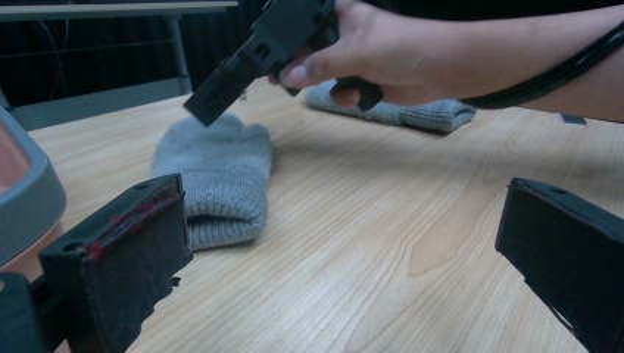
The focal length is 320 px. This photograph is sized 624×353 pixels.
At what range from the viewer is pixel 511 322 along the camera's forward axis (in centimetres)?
14.8

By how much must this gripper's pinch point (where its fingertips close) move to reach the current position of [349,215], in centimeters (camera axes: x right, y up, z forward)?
(1.7, -2.0, 11.3)

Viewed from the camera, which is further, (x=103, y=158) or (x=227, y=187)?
(x=103, y=158)

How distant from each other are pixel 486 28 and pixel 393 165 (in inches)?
5.01

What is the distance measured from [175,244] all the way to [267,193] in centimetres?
16.7

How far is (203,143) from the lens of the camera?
0.269m

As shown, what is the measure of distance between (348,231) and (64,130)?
407 mm

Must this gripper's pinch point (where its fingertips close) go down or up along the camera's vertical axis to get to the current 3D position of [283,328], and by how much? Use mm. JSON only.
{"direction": "down", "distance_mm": 64}

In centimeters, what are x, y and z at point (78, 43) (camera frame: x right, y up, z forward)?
(-103.2, 59.0, 139.9)

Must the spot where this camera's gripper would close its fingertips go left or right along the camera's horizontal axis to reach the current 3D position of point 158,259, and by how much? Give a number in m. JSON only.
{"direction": "left", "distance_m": 0.045}

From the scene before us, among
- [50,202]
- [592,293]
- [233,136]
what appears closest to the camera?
[592,293]

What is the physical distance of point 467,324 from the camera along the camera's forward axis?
5.84 inches

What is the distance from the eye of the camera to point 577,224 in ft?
0.221

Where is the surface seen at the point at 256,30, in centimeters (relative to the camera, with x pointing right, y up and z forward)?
(-3.6, 9.5, 20.5)

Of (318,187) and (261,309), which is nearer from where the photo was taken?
(261,309)

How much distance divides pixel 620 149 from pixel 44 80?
6.077ft

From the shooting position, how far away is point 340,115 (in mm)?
421

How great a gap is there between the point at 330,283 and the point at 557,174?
228mm

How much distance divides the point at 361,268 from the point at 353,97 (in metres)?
0.141

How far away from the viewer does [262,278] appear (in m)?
0.176

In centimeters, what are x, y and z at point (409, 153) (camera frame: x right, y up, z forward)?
(9.5, 2.3, 31.2)

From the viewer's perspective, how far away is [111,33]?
145.3 centimetres

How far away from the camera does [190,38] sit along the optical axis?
1.687 m

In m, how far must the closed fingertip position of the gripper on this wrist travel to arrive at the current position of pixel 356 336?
0.073

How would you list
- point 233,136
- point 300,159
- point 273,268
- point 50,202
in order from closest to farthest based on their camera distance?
1. point 50,202
2. point 273,268
3. point 233,136
4. point 300,159

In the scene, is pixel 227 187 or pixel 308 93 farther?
pixel 308 93

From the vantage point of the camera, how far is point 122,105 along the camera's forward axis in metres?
1.551
